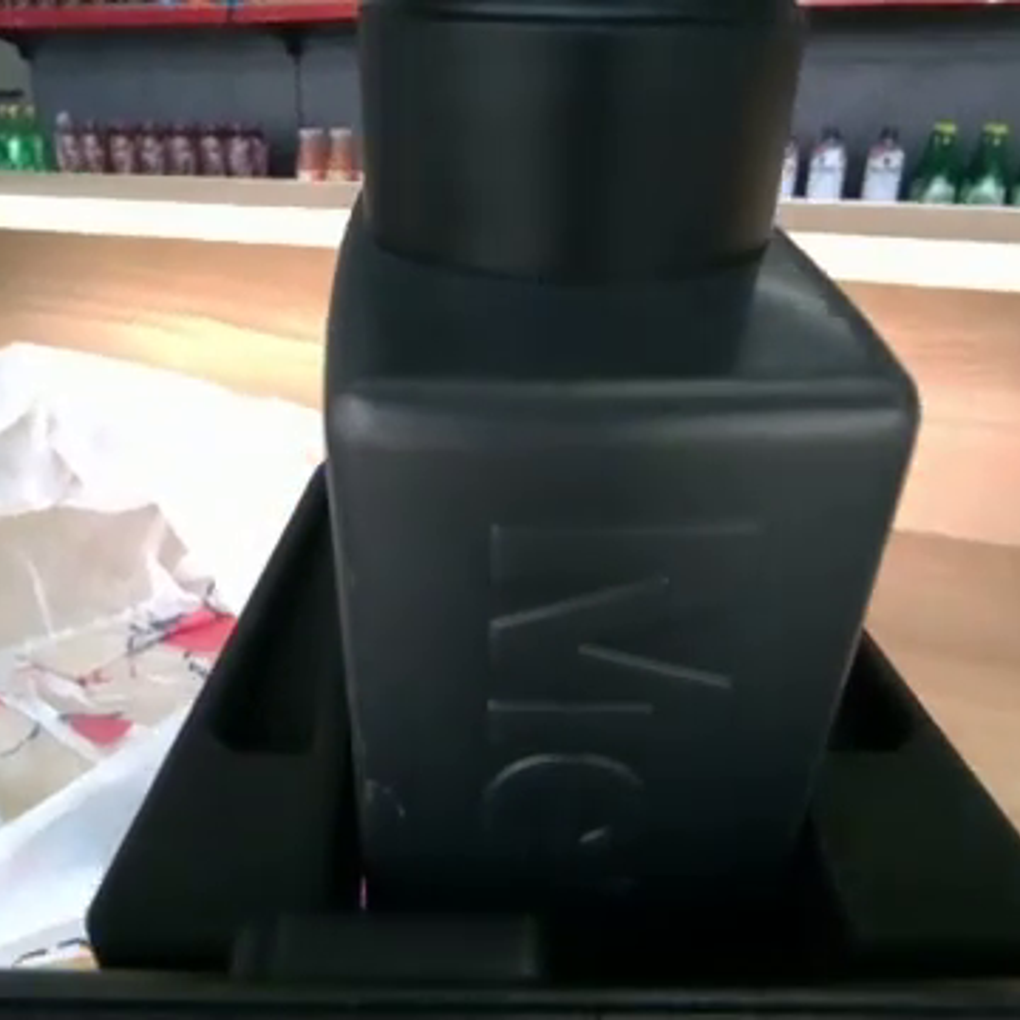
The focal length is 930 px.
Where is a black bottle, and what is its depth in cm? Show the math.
Location: (624, 400)
Endpoints: (330, 459), (908, 459)
Size in pixels = 908 − 330 = 578 px
Actual size ≈ 3.5 cm
Depth = focal length × actual size ÷ size in pixels = 930 × 3.5 ÷ 578 = 5.6 cm
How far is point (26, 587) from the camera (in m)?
0.471
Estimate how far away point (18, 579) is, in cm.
47.5
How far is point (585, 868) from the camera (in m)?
0.073
